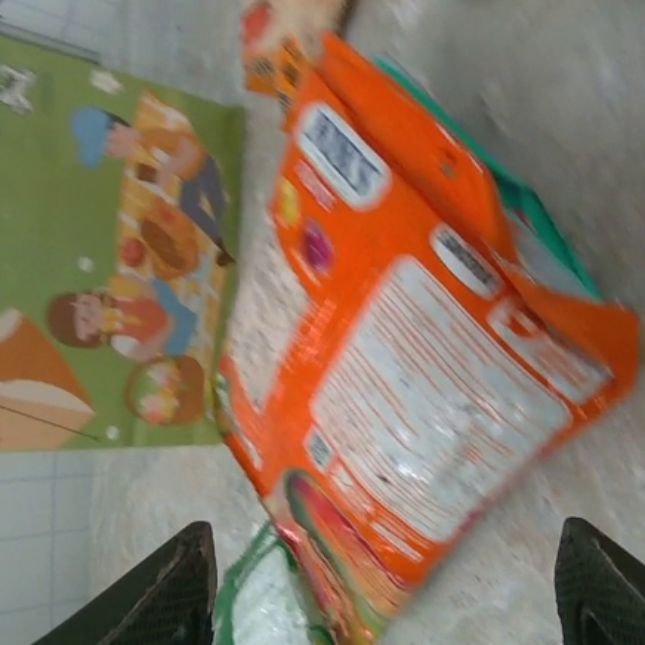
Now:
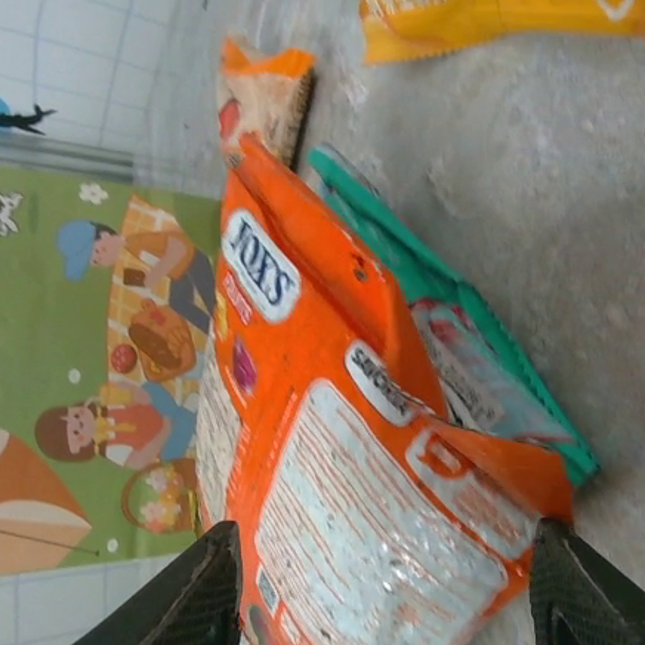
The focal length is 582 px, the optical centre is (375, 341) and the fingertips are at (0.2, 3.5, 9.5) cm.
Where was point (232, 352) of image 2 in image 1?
[304, 236]
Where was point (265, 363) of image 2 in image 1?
[344, 244]
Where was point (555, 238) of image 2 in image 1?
[608, 157]
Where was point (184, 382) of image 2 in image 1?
[187, 282]
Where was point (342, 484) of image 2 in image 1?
[423, 346]
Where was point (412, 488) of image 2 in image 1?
[494, 347]
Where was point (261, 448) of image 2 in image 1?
[331, 321]
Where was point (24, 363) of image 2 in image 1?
[36, 245]
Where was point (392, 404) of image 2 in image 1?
[478, 278]
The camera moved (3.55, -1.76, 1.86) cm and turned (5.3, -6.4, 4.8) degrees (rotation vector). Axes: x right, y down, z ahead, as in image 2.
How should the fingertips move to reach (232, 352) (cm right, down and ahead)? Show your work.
Same point in image 1: (304, 236)
Lens distortion: small
Without the rotation = (304, 236) rotated by (-5.3, 6.4, -4.8) degrees = (364, 295)
Shift in x = 364 - 232 = 132 px
Pixels from centre = 364 - 375 = -11 px
Depth = (focal length · move right - pixels from centre · move ahead) / shift = (582 · 3.55 - (-11) · 1.86) / 132 = (2066.1 - (-20.46)) / 132 = 2086.56 / 132 = 15.8 cm
Right of the camera = (x - centre x) · depth / focal length = (232 - 375) · 15.8 / 582 = -3.9 cm
Down from the camera = (y - centre y) · depth / focal length = (352 - 341) · 15.8 / 582 = 0.3 cm
Offset = (right, down, depth) - fingertips = (-3.9, 0.3, 15.8) - (0.2, 3.5, 9.5) = (-4.1, -3.2, 6.3) cm
If I closed now, would that point be between the fingertips? no
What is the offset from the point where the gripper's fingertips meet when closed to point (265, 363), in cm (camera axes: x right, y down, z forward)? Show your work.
Same point in image 1: (344, 244)
Lens distortion: small
Without the rotation = (344, 244) rotated by (-5.3, 6.4, -4.8) degrees = (403, 299)
Shift in x = 403 - 265 = 138 px
Pixels from centre = 403 - 375 = 28 px
Depth = (focal length · move right - pixels from centre · move ahead) / shift = (582 · 3.55 - 28 · 1.86) / 138 = (2066.1 - 52.08) / 138 = 2014.02 / 138 = 14.6 cm
Right of the camera = (x - centre x) · depth / focal length = (265 - 375) · 14.6 / 582 = -2.8 cm
Down from the camera = (y - centre y) · depth / focal length = (363 - 341) · 14.6 / 582 = 0.6 cm
Offset = (right, down, depth) - fingertips = (-2.8, 0.6, 14.6) - (0.2, 3.5, 9.5) = (-3.0, -2.9, 5.1) cm
If I closed now, would that point be between the fingertips? no
